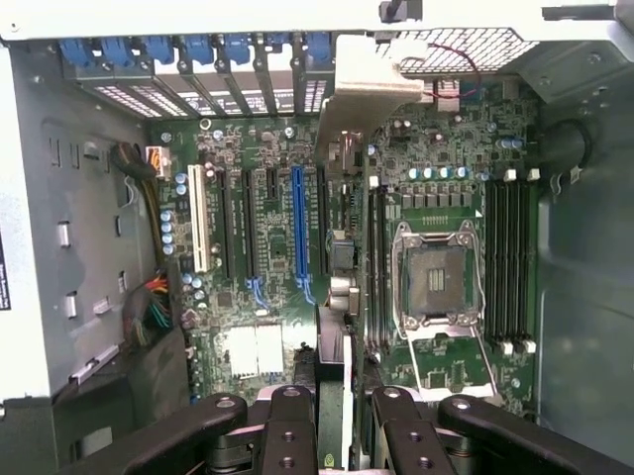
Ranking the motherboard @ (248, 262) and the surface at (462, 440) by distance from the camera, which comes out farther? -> Farther: the motherboard @ (248, 262)
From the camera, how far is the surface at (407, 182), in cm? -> The depth is 32.8 cm.
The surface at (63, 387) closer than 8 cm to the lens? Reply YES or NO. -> NO
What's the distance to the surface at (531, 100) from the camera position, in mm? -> Roughly 326 mm from the viewpoint.
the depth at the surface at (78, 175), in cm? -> The surface at (78, 175) sits about 22.1 cm away.
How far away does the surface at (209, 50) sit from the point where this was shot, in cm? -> The depth is 19.8 cm.
